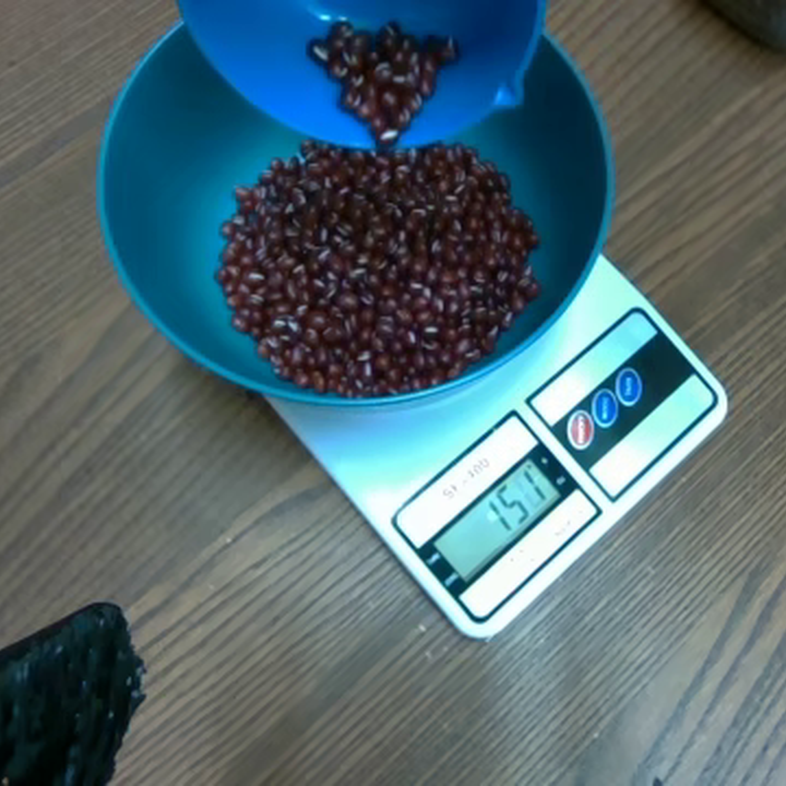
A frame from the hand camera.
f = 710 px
**quick one: wrist camera frame, up or down for the fingers to point at the teal bowl at 191,143**
up

**camera to the white scale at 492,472 distance pls
I need it in centimeters. Roughly is fine. Digits only.**
29

**what sideways move puts the gripper in line with the teal bowl at 191,143 (centimeters)? Roughly is fine.**
left: 11

**How much reach is still needed along the approach axis to get level with the teal bowl at 191,143 (centimeters)? Roughly is fine. Digits only.**
21

